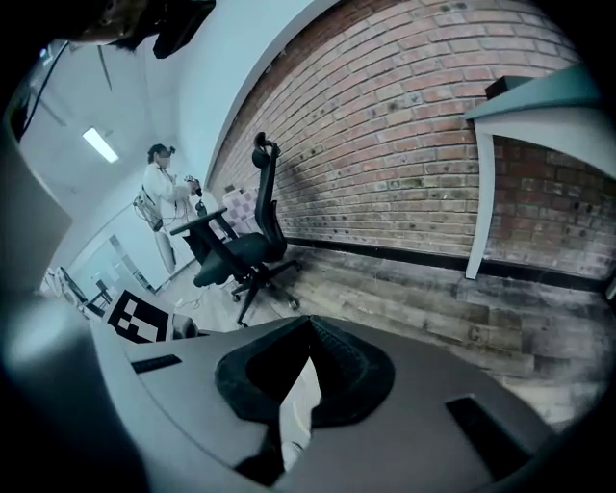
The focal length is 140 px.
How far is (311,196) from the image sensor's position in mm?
1051

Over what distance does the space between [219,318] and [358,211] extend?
138.3cm

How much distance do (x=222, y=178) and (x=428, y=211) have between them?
2625 mm

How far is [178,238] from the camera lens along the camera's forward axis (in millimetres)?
2759

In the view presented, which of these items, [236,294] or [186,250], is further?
[186,250]

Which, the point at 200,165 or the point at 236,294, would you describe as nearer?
the point at 236,294

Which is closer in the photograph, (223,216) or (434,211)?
(434,211)

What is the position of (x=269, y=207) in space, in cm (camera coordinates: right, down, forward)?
(-22.3, -20.4, 76.0)

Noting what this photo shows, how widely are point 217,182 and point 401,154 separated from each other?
2.932m

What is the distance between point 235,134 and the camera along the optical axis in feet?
3.778

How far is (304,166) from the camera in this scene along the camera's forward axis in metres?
0.913

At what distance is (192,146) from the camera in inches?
69.73

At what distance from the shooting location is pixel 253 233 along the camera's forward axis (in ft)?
3.751

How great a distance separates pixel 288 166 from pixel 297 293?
0.937 m

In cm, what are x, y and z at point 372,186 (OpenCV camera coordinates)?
(32.9, -31.2, 70.6)

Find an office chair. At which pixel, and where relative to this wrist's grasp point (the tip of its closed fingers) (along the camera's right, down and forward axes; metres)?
(242, 253), offset (-0.387, -0.002, 0.688)

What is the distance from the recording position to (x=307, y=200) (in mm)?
1107

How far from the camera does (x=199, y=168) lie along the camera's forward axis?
2.138m
